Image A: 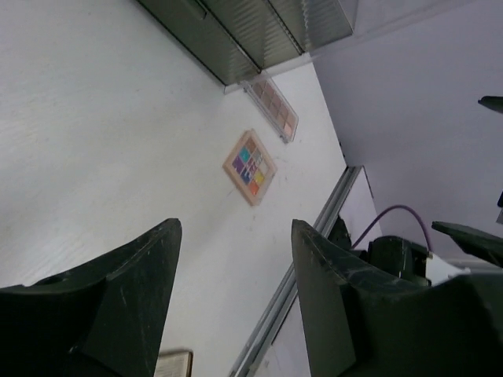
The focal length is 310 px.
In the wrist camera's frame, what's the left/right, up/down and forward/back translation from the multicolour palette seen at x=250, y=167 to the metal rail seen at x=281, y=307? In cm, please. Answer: Right: 4.2 cm, then down: 19.0 cm, then forward: 2.6 cm
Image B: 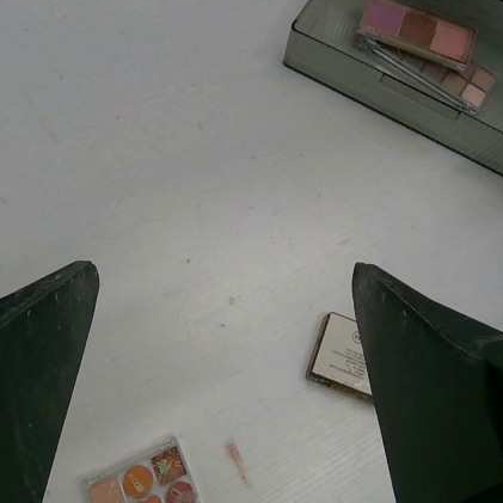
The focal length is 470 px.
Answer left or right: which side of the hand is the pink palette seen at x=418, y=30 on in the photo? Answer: Right
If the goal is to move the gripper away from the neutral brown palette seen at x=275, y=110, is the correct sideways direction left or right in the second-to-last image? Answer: Left
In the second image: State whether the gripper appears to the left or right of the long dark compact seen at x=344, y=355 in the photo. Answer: Left
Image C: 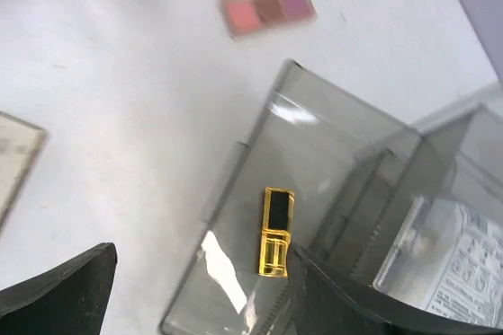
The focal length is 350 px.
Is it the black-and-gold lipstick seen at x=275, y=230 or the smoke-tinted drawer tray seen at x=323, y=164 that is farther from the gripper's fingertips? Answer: The smoke-tinted drawer tray
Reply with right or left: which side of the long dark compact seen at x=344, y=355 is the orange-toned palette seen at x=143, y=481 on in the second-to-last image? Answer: Left
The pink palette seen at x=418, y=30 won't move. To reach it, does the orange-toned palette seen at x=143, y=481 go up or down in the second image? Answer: Up
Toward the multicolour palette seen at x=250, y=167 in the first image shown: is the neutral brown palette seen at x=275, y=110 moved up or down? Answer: Down
